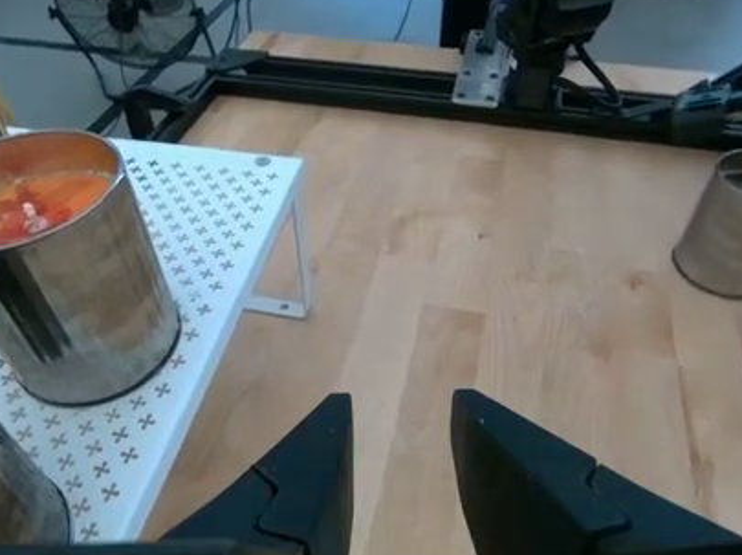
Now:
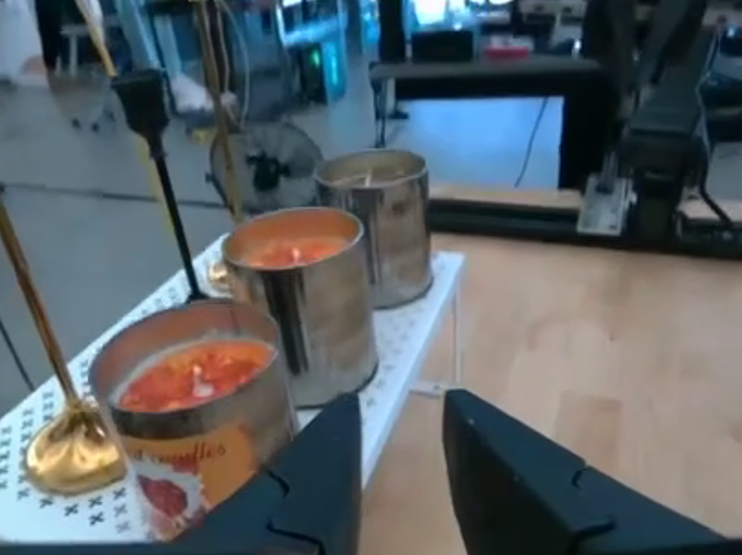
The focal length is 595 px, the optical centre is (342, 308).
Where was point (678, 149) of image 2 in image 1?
[570, 8]
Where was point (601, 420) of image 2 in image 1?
[463, 337]
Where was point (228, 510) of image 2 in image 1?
on the gripper
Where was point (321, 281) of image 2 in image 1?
[56, 263]
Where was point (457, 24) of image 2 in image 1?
out of view
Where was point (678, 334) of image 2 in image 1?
[549, 229]
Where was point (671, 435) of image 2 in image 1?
[532, 351]
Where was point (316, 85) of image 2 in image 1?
out of view
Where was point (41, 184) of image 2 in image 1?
out of view
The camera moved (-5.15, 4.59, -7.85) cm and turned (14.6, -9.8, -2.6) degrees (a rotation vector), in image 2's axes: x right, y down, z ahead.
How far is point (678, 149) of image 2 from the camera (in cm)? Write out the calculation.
Match in image 1: (570, 8)
Lens distortion: small
Corrected for the turn = (570, 8) rotated by (-14.6, 9.8, 2.6) degrees = (679, 176)
Shift in y = 176 - 149 = 27 px
Pixels from centre = 176 - 308 = -132 px
Depth = (focal length × move down - pixels from centre × move ahead) / shift = (595 × 4.59 - (-132) × (-7.85)) / 27 = (2731.05 - 1036.2) / 27 = 1694.85 / 27 = 62.8 cm
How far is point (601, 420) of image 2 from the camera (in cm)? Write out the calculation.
Match in image 1: (463, 337)
Lens distortion: small
Corrected for the turn = (463, 337) rotated by (-14.6, 9.8, 2.6) degrees = (578, 509)
Shift in y = 509 - 420 = 89 px
Pixels from centre = 509 - 308 = 201 px
Depth = (focal length × move down - pixels from centre × move ahead) / shift = (595 × 4.59 - 201 × (-7.85)) / 89 = (2731.05 - (-1577.85)) / 89 = 4308.9 / 89 = 48.4 cm
